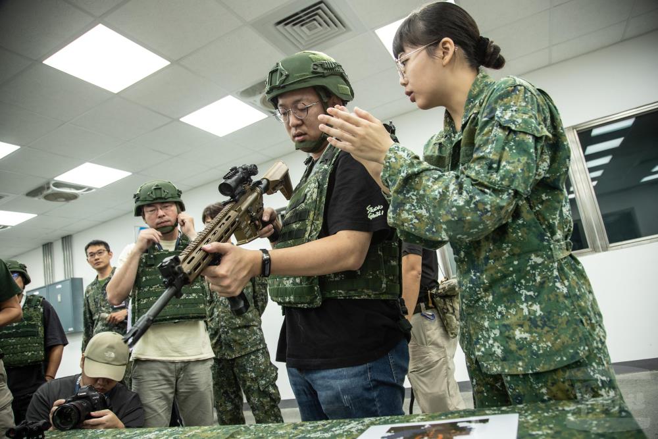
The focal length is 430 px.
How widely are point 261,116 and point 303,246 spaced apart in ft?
14.2

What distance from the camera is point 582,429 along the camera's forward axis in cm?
57

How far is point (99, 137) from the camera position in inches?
199

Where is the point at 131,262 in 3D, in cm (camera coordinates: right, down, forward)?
(-107, 23, 232)

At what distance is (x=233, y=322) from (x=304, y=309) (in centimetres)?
205

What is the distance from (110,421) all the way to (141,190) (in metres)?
1.32

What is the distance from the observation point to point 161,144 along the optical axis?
17.9 ft

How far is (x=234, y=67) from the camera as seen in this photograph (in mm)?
4117

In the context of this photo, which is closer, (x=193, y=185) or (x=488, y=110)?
(x=488, y=110)

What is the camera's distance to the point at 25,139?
487 cm

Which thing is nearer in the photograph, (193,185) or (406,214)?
(406,214)

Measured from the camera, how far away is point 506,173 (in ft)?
2.50

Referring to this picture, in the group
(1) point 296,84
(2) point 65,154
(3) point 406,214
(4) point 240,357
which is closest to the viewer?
(3) point 406,214

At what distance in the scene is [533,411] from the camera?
2.25 ft

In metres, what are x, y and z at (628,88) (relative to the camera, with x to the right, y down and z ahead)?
(3.12, -1.36, 4.48)

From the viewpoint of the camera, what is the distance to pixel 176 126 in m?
5.05

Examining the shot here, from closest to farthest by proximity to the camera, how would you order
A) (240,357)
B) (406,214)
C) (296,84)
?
(406,214), (296,84), (240,357)

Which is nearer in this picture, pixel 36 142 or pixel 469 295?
pixel 469 295

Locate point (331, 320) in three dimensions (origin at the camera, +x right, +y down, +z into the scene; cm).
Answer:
(1, 28, 118)

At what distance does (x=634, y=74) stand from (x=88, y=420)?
5.48 m

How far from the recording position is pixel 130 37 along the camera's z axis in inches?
138

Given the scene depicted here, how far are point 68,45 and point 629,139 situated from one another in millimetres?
5452

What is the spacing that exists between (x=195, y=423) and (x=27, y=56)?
3208 mm
